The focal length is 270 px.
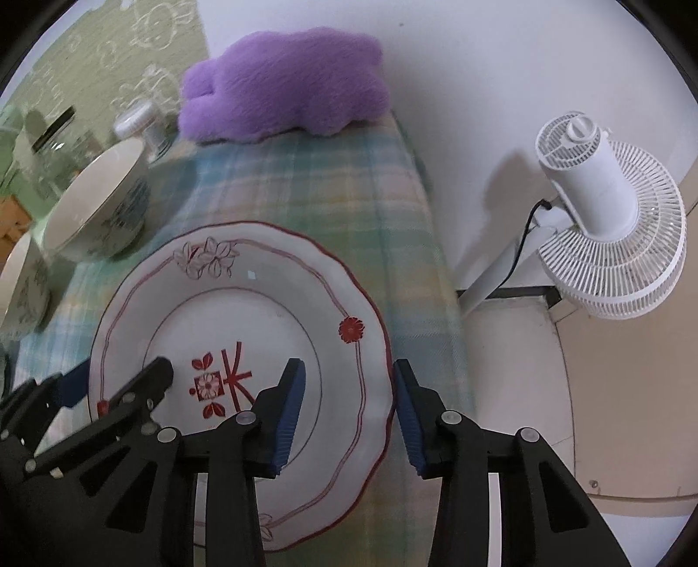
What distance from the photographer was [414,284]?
0.164m

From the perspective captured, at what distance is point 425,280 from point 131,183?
0.715ft

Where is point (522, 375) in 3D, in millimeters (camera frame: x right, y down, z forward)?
(658, 289, 820)

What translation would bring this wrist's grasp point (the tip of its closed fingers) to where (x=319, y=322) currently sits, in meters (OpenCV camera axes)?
(-0.014, -0.025, 0.003)

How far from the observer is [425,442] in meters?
0.069

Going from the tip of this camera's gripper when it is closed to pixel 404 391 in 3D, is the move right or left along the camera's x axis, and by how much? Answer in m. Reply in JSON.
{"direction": "right", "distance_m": 0.020}

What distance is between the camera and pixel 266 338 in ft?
0.460

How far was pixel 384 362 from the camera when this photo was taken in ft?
0.359

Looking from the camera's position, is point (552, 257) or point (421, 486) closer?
point (421, 486)

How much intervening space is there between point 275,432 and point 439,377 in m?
0.100

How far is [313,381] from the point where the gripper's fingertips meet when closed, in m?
0.018

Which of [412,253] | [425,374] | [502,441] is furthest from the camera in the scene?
[412,253]

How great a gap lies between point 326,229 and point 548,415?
1.093 m

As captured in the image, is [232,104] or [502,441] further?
[232,104]

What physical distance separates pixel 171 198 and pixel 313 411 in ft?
0.754

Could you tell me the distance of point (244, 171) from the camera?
0.214m

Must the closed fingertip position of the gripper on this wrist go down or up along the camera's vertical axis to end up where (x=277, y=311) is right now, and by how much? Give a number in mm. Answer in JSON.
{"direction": "up", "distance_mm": 29}

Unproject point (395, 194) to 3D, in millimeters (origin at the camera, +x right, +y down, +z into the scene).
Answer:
(38, -81, 196)

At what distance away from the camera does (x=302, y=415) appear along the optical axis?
0.411 feet

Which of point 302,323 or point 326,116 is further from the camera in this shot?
point 326,116

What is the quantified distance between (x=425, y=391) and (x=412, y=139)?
0.382 m

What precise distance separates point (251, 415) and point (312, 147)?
9.28 inches

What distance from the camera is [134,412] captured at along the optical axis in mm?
78

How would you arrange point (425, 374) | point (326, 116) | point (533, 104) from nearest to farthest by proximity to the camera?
1. point (425, 374)
2. point (326, 116)
3. point (533, 104)

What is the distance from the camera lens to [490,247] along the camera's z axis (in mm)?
616

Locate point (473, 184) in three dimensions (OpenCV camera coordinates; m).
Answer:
(0.236, -0.212, 0.427)

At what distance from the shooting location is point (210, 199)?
20.0cm
